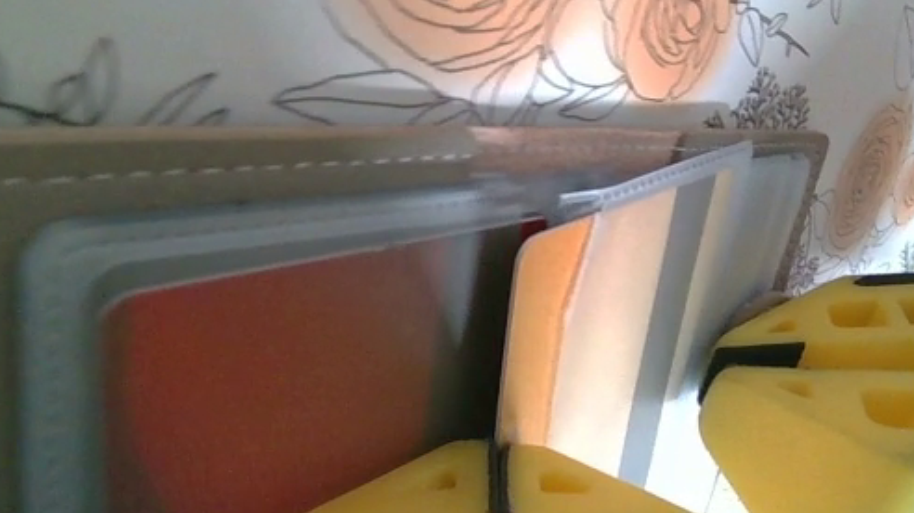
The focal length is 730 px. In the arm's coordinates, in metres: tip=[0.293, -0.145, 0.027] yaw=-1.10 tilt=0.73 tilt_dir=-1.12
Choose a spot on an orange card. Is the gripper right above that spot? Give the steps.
Orange card: at (552, 329)
Going straight down, the gripper lands at: (447, 439)
Offset right in the image ≈ 0.018 m
Offset up in the image ≈ 0.011 m
Image right, in the arm's axes = (cos(yaw), sin(yaw)) = (cos(-1.10), sin(-1.10)) = (0.454, -0.891)
Image up, in the arm's axes = (-sin(yaw), cos(yaw)) = (0.891, 0.454)
Move = offset right × image right + offset up × image up = 0.018 × (0.454, -0.891) + 0.011 × (0.891, 0.454) = (0.018, -0.011) m
Goal = tip + move = (0.293, -0.145) + (0.018, -0.011) = (0.311, -0.156) m
Length of the move = √(0.018² + (-0.011)²) = 0.021 m
Lined up (within 0.02 m)? 0.021 ≥ 0.02, so no
